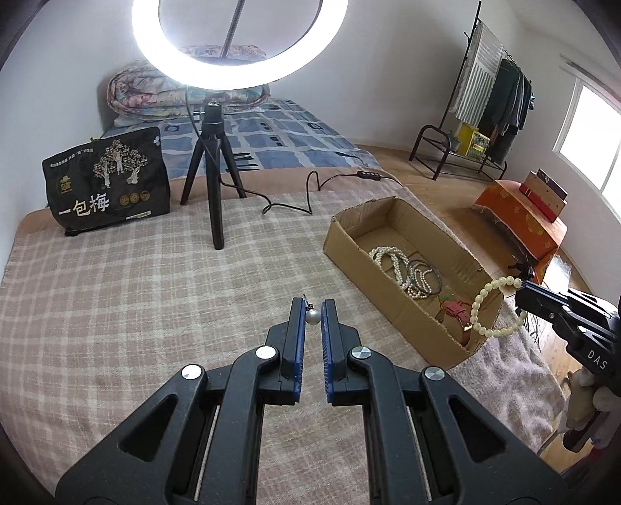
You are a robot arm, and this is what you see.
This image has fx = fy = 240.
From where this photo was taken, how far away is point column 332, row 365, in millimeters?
Roughly 75 mm.

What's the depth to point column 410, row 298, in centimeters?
The camera is 24.3 cm from point column 410, row 298.

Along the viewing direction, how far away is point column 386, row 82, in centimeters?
The camera is 149.4 cm from point column 386, row 82.

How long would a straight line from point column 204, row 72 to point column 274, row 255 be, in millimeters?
Close to 263 mm.

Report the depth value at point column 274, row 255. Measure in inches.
It's 13.2 in away.

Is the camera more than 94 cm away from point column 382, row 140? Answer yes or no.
Yes

